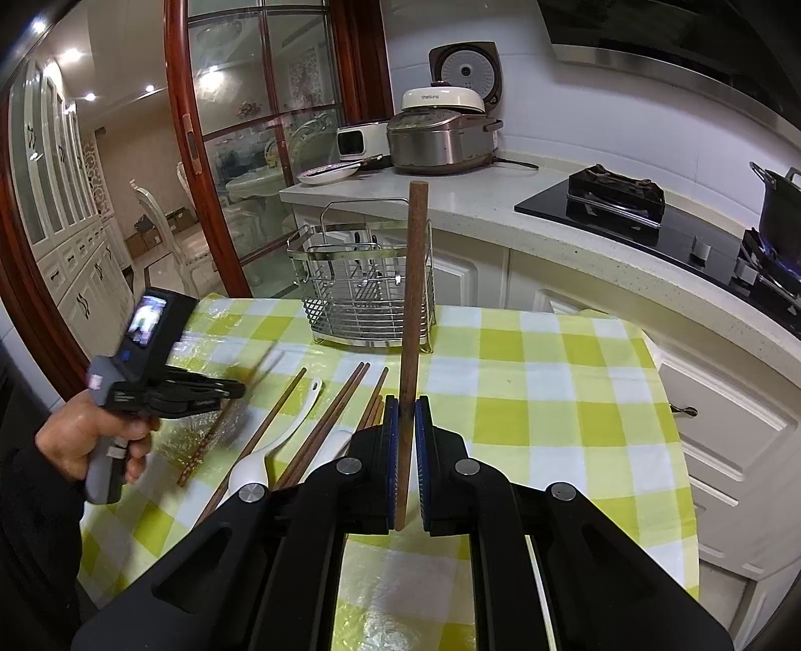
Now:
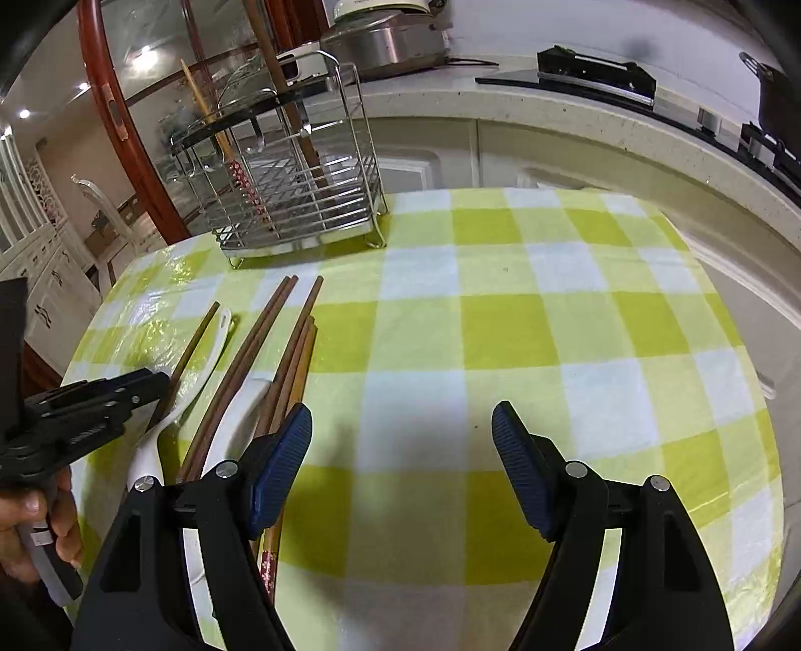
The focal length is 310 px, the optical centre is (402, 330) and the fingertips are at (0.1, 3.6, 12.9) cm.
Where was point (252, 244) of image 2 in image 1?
[339, 334]
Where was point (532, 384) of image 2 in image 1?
[510, 455]
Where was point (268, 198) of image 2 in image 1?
[359, 310]
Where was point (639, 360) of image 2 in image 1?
[584, 448]
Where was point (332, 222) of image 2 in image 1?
[400, 335]
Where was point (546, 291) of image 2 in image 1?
[532, 398]
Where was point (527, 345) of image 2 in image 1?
[511, 432]
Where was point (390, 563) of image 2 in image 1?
[414, 542]
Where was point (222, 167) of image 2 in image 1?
[333, 284]
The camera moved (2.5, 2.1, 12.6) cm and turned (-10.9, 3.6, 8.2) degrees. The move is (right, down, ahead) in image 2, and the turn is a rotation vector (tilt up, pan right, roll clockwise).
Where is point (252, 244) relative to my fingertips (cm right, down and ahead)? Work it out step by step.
Same point in image 1: (339, 334)
Lens distortion: too large to triangulate
Depth: about 23.9 cm
Right of the camera: about -13.1 cm
Down from the camera: about -7.5 cm
Offset = (right, down, depth) - fingertips = (-13.1, -7.5, 23.9) - (0.1, 3.6, 12.9) = (-13.2, -11.1, 11.0) cm
If I closed now, would that point be between the fingertips? no
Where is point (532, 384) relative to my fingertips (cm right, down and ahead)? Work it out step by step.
Same point in image 1: (510, 455)
Lens distortion: too large to triangulate
Depth: about 15.7 cm
Right of the camera: about 7.1 cm
Down from the camera: about 2.9 cm
Offset = (right, down, depth) - fingertips = (7.1, 2.9, 15.7) - (0.1, 3.6, 12.9) = (7.0, -0.7, 2.8) cm
If I closed now, would that point be between the fingertips? no
